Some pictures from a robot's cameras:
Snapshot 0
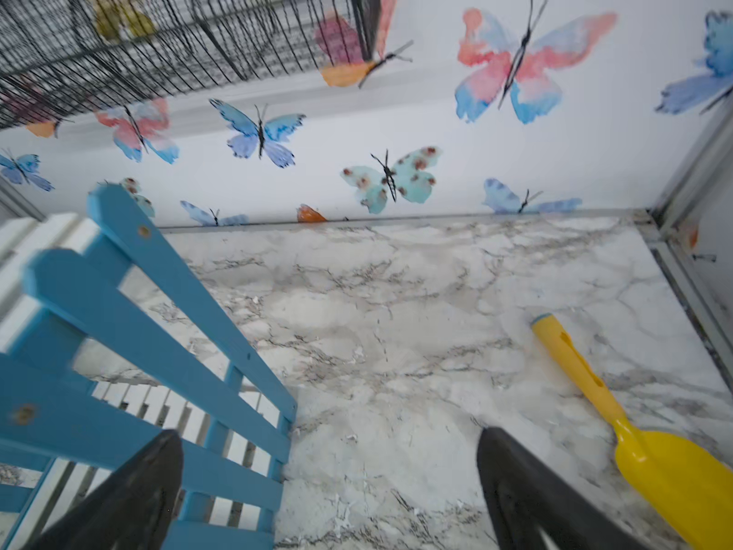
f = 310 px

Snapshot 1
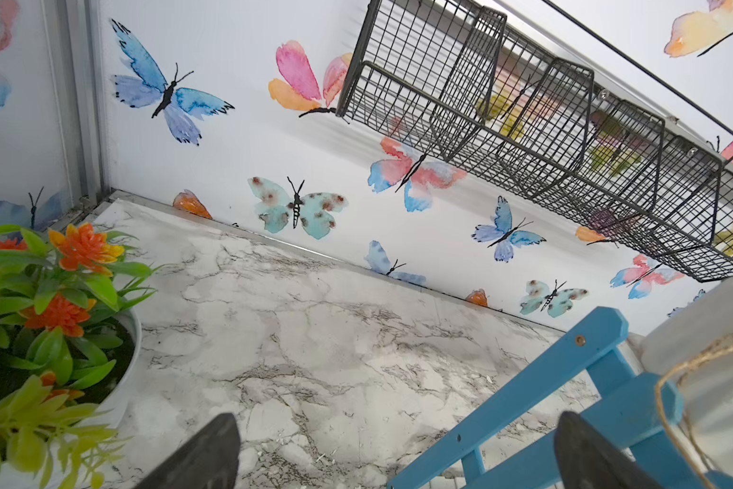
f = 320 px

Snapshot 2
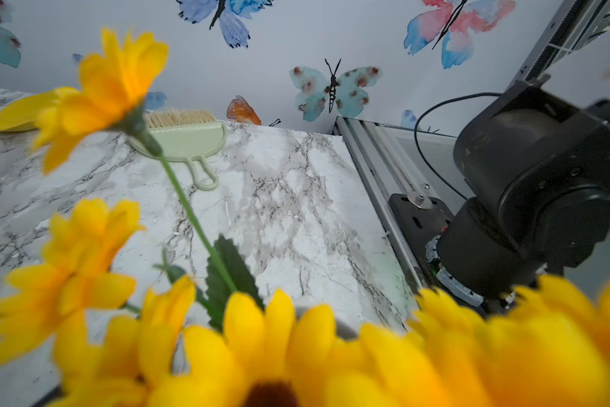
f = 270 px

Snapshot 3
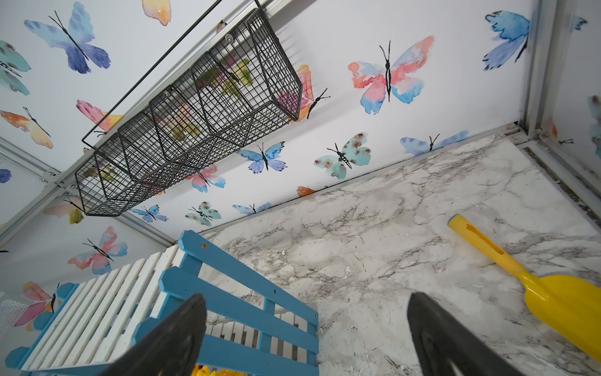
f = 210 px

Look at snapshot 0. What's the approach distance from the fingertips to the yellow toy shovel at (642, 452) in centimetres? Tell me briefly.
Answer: 11.0 centimetres.
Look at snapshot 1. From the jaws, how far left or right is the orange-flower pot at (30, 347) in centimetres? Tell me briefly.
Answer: 20.7 centimetres to the left, roughly.
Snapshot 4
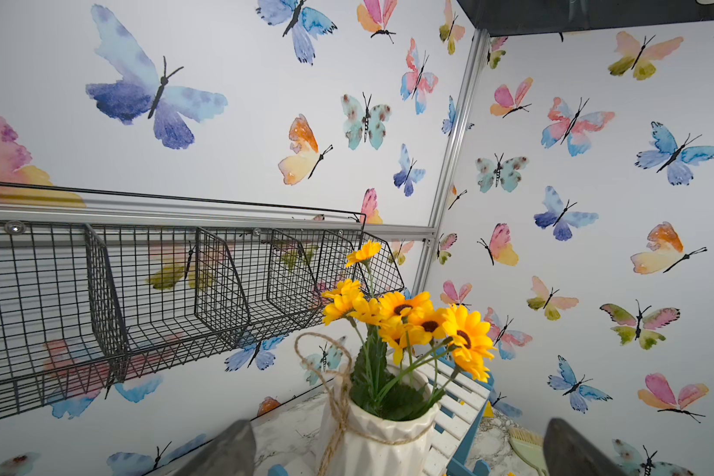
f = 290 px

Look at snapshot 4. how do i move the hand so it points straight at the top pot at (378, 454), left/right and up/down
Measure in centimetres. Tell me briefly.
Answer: Shift it 1.1 centimetres to the left and 11.6 centimetres down.
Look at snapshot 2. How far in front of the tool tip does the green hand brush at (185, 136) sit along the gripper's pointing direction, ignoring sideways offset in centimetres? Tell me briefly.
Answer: Roughly 25.8 centimetres ahead of the tips.
